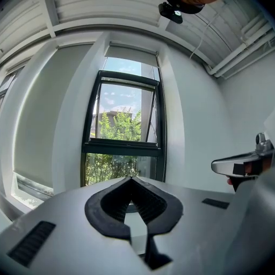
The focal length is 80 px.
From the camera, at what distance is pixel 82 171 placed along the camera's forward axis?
612 millimetres

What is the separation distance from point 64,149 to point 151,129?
2.984 feet

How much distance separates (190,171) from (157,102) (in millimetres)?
746

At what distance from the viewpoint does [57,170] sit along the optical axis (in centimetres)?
31.0

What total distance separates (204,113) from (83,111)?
1146mm

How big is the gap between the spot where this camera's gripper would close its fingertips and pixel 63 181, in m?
0.486

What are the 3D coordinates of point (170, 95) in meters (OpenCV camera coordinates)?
(0.341, -0.422, 0.755)

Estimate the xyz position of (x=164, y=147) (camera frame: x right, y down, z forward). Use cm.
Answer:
(26.5, 10.2, 77.8)

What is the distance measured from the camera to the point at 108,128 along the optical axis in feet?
2.992

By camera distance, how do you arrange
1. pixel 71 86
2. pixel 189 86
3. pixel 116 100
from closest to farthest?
pixel 71 86
pixel 189 86
pixel 116 100

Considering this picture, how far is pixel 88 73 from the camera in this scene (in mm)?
478

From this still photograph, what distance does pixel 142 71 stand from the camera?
101.8 cm

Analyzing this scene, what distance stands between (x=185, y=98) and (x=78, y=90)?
2.800ft

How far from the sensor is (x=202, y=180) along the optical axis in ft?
1.917

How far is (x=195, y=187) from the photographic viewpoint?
55.4 cm

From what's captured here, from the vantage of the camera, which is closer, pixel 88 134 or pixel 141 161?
pixel 88 134

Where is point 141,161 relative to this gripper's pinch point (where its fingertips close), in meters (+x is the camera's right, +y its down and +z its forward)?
(0.049, 0.223, 0.808)

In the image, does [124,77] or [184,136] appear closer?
[184,136]

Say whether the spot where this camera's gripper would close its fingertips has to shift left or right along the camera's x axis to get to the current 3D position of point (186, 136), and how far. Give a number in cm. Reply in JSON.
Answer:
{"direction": "right", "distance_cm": 38.0}

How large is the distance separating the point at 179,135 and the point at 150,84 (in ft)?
2.269

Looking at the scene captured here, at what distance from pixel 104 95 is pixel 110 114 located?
0.254 metres

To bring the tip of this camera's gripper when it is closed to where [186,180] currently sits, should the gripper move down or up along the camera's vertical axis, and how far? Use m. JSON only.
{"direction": "down", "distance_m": 0.271}

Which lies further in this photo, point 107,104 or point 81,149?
point 107,104

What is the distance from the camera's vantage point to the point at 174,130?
69.2 cm

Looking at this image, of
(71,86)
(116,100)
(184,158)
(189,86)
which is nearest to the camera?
(71,86)

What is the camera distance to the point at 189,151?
575 mm

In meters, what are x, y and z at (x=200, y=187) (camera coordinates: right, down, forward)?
(0.573, 0.446, 0.570)
